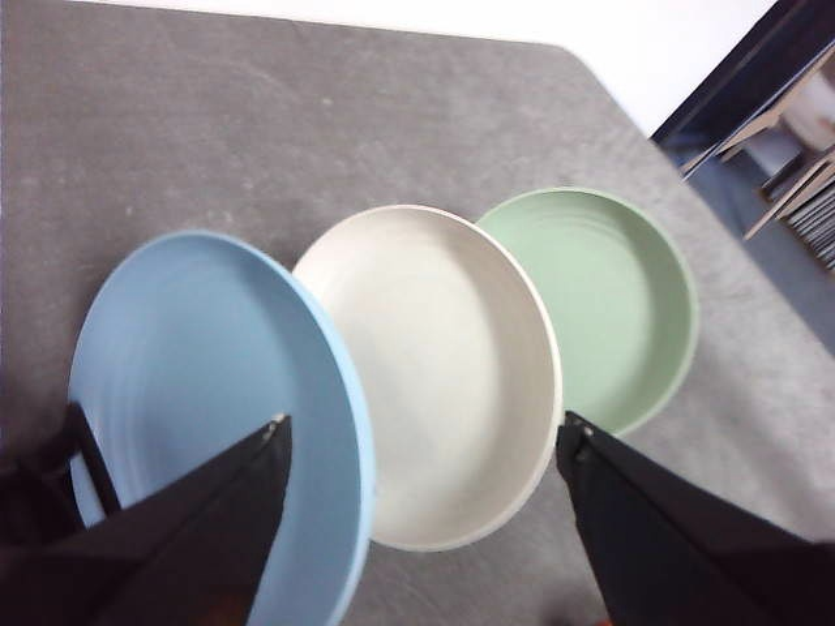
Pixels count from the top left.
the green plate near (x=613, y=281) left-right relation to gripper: Right.
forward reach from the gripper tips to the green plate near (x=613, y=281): 32.9 cm.
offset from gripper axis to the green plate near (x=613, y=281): 14.6 cm to the right / 6.7 cm down.
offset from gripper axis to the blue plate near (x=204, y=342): 11.5 cm to the left / 4.9 cm down.
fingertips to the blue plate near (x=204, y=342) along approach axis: 16.7 cm.
